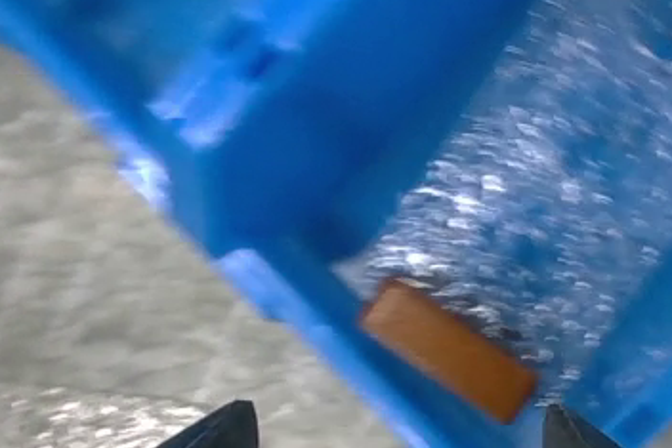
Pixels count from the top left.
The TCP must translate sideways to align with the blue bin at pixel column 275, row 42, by 0.036m left.
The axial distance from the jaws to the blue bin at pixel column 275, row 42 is 0.111m.
